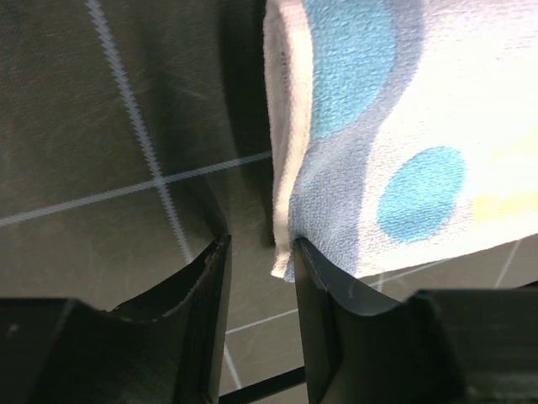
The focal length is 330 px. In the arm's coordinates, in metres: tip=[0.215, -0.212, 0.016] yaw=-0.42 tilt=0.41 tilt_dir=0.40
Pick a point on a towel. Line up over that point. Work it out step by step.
Towel: pixel (402, 103)
Going straight down, the gripper lands at: (258, 234)
Error right in the image: about 0.048 m
Error up in the image: about 0.064 m
Image right, in the arm's axes = (cos(yaw), sin(yaw)) = (cos(-0.42), sin(-0.42)) = (0.913, -0.408)
Image up, in the arm's axes = (-sin(yaw), cos(yaw)) = (0.408, 0.913)
Move = error right * image right + error up * image up = 0.048 * (0.913, -0.408) + 0.064 * (0.408, 0.913) = (0.070, 0.039) m
Target = tip + move = (0.215, -0.212) + (0.070, 0.039) = (0.285, -0.173) m
Distance to move = sqrt(0.070^2 + 0.039^2) = 0.080 m
Lined up before the move (within 0.02 m)? 0.080 >= 0.02, so no
